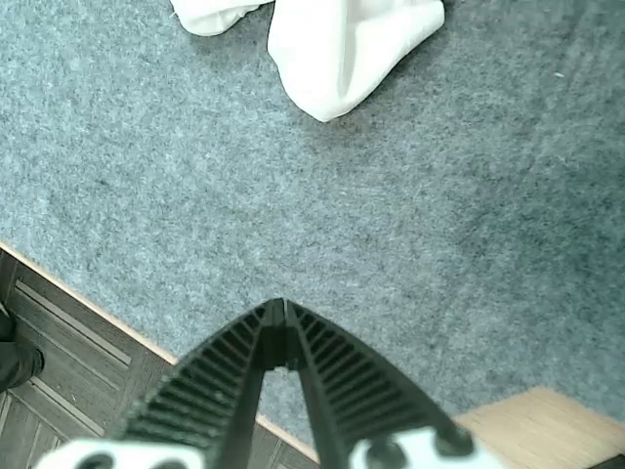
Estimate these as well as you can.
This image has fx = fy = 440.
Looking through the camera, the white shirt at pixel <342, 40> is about 0.20 meters away.
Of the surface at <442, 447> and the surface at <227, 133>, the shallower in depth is the surface at <442, 447>.
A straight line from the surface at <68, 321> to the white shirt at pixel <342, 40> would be 1.30 meters long.
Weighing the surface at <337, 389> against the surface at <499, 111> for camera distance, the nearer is the surface at <337, 389>.
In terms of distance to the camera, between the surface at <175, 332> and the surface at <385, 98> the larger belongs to the surface at <175, 332>.
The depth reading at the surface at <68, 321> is 1.25 meters.
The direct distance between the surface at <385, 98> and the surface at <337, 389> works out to 0.16 meters.
